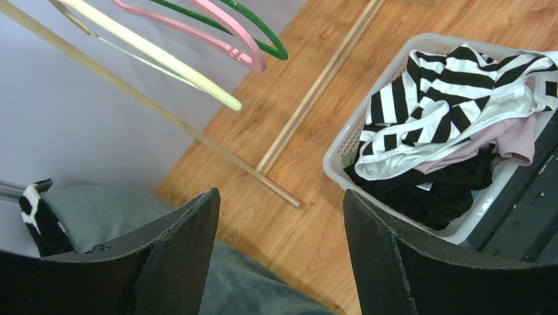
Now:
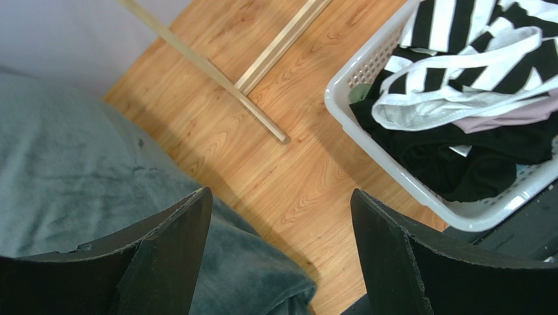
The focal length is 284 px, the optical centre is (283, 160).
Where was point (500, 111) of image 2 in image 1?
[443, 155]
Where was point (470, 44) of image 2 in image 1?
[410, 115]
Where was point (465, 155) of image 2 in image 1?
[428, 189]
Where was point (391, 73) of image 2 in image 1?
[364, 142]
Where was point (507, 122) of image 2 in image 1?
[451, 161]
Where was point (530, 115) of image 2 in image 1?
[463, 154]
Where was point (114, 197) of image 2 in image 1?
hidden
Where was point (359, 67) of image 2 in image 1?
[344, 141]
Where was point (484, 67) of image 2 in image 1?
[421, 129]
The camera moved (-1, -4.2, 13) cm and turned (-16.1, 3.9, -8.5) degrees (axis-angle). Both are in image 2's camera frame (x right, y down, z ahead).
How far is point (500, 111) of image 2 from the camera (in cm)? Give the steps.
In image 1: (443, 155)
Lens distortion: small
Corrected for the turn = (443, 155) rotated by (16.1, -3.9, 8.5) degrees = (428, 97)
Shift in x = 428 − 500 = -72 px
Pixels from centre = 428 − 283 = 145 px
Depth = (focal length × move right − pixels from centre × move ahead) ÷ shift = (284 × (-1) − 145 × 13) ÷ (-72) = (-284 − 1885) ÷ (-72) = -2169 ÷ (-72) = 30.1 cm
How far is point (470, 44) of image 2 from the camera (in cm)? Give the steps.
In image 1: (410, 115)
Lens distortion: small
Corrected for the turn = (410, 115) rotated by (16.1, -3.9, 8.5) degrees = (408, 50)
Shift in x = 408 − 470 = -62 px
Pixels from centre = 408 − 283 = 125 px
Depth = (focal length × move right − pixels from centre × move ahead) ÷ shift = (284 × (-1) − 125 × 13) ÷ (-62) = (-284 − 1625) ÷ (-62) = -1909 ÷ (-62) = 30.8 cm
